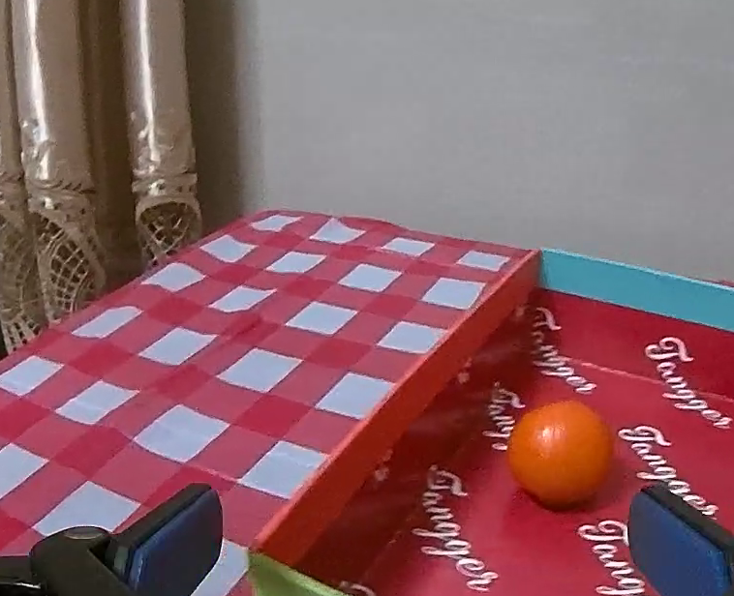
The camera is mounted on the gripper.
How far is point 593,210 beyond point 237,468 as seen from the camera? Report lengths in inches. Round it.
10 in
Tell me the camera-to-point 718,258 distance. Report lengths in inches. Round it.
20 in
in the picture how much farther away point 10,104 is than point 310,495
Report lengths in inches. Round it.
14 in
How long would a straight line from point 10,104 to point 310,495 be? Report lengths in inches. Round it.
20 in
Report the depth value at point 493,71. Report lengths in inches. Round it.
21 in
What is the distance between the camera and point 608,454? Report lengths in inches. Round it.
10 in
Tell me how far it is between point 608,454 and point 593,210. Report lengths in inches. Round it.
13 in
